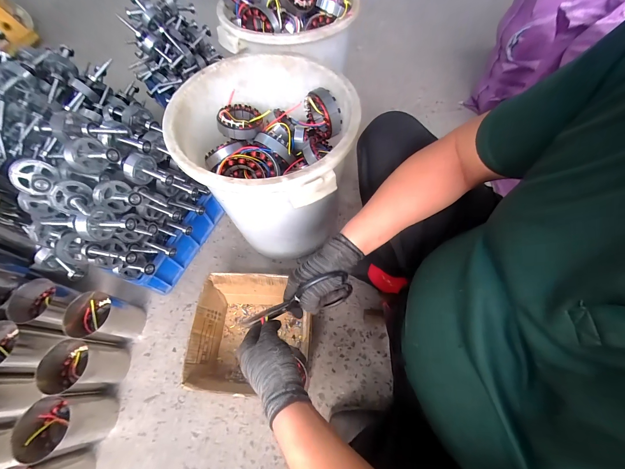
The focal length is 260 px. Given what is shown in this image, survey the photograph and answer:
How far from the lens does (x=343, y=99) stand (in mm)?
614

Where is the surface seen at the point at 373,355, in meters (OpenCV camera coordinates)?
(0.176, 0.348, 0.758)

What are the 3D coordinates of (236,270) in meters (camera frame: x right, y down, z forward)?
(-0.259, 0.120, 0.887)

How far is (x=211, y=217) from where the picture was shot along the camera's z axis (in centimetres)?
95.5

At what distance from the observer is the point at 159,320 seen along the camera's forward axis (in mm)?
825

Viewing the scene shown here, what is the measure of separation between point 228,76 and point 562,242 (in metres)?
0.721

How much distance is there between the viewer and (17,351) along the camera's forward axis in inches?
26.92

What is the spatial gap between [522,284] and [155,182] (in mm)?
829

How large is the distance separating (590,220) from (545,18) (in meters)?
1.112

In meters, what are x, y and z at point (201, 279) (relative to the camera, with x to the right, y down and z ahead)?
(-0.374, 0.153, 0.886)

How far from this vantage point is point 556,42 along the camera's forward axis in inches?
30.47

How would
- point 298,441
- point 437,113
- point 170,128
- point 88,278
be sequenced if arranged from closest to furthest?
point 298,441 < point 170,128 < point 88,278 < point 437,113

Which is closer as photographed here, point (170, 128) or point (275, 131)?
point (170, 128)

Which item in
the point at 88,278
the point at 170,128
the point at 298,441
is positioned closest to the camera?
the point at 298,441

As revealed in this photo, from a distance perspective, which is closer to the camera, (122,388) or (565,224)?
(565,224)

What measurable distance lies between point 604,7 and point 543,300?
961 mm

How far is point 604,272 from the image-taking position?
0.591 feet

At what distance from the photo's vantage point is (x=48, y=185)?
551 mm

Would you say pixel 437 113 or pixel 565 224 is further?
pixel 437 113

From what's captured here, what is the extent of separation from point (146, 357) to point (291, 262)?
510 millimetres

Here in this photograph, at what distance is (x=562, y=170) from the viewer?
0.721ft

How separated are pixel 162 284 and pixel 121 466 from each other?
454 millimetres

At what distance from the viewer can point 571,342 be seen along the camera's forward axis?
0.193m
